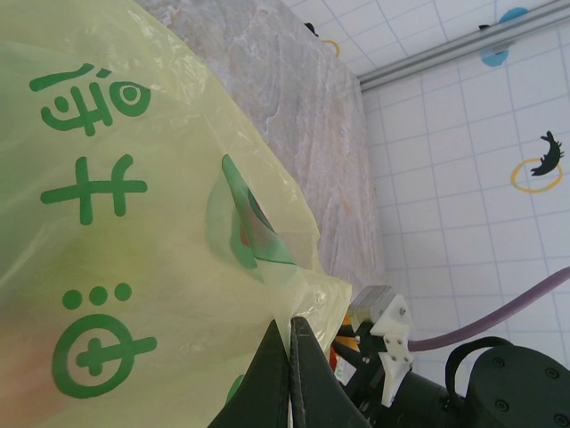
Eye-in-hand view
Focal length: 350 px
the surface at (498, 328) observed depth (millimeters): 669
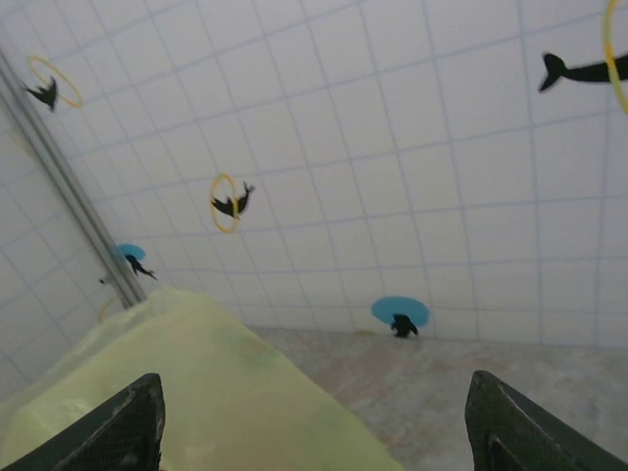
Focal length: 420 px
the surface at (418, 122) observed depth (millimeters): 477
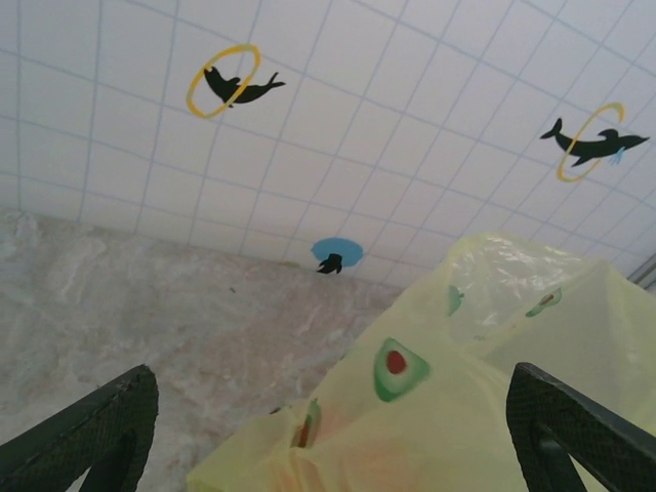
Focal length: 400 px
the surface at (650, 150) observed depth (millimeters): 623
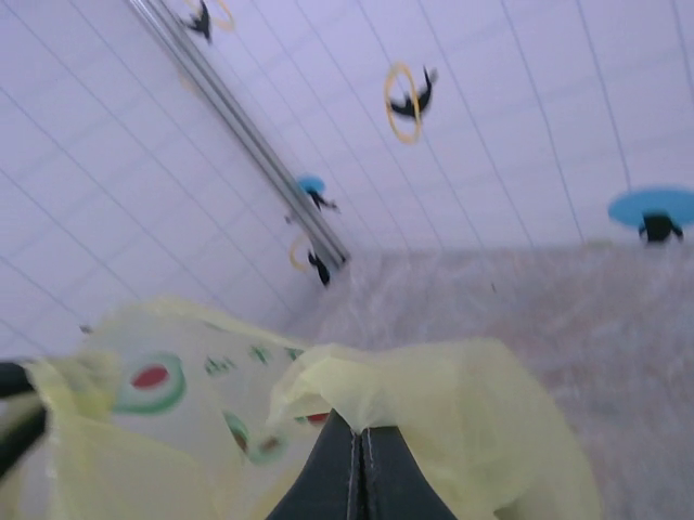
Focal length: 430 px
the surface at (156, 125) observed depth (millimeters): 689
